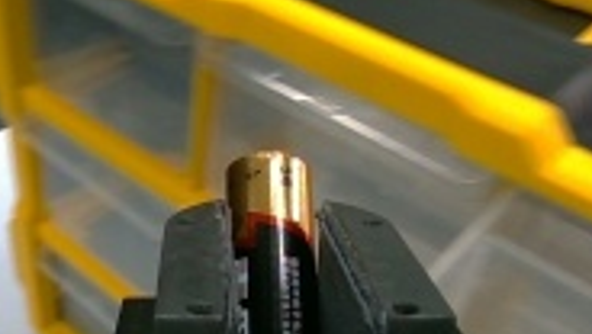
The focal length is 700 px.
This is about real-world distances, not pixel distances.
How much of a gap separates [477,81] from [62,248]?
0.282m

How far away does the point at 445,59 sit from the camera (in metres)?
0.218

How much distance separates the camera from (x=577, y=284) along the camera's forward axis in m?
0.185

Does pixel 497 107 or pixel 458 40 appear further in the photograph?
pixel 458 40

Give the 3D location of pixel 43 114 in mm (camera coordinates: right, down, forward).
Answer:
(-131, -27, 351)

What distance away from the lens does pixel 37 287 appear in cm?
43.8

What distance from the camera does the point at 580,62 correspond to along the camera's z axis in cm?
22.9

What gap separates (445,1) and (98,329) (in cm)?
30.9

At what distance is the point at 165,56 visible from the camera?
28.3 cm

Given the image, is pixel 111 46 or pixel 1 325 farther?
pixel 1 325

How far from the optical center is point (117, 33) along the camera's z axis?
0.299 m

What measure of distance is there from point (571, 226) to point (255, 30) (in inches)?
4.51

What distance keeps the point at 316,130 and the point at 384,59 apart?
0.042 metres

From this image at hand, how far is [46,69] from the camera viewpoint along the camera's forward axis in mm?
344

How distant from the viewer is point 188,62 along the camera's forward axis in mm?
274

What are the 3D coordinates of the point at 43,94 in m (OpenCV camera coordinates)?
(-0.130, -0.037, 0.351)

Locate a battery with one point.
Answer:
[275, 316]

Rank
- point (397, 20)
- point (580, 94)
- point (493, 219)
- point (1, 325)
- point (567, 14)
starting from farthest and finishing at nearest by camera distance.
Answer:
point (1, 325), point (567, 14), point (397, 20), point (580, 94), point (493, 219)
